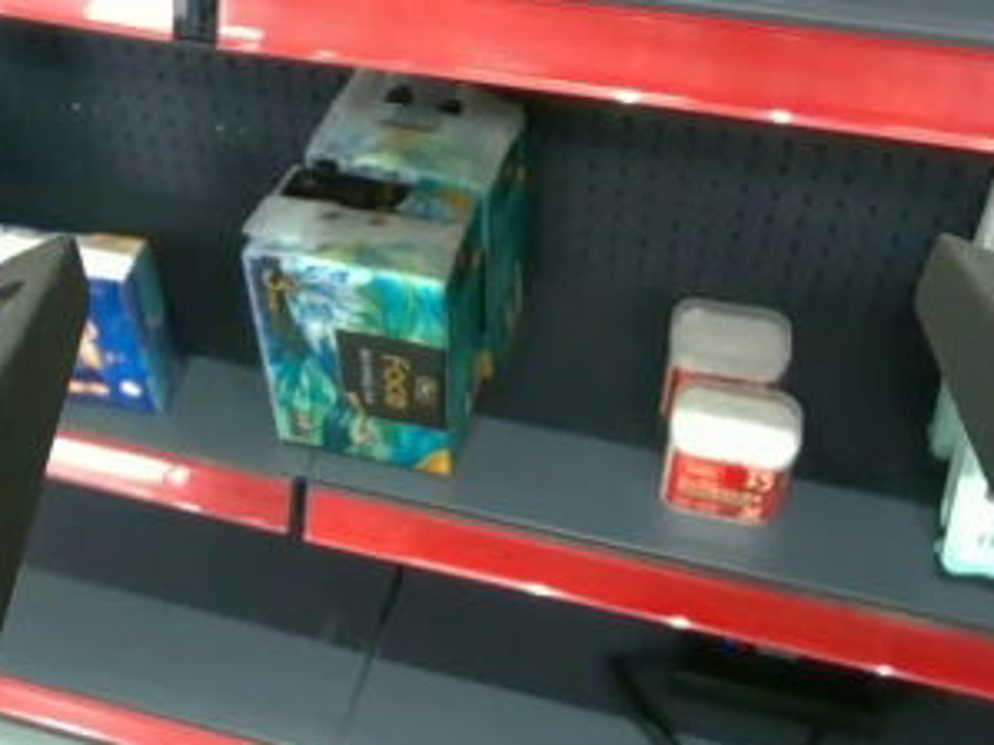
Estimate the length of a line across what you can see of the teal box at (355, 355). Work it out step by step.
Real span ~ 19.2 cm
Opposite edges: (346, 452), (372, 180)
Span in pixels = sqrt((372 - 346)**2 + (452 - 180)**2) = 273 px
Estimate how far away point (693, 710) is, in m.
0.988
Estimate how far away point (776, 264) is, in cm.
84.8
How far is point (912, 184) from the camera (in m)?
0.782
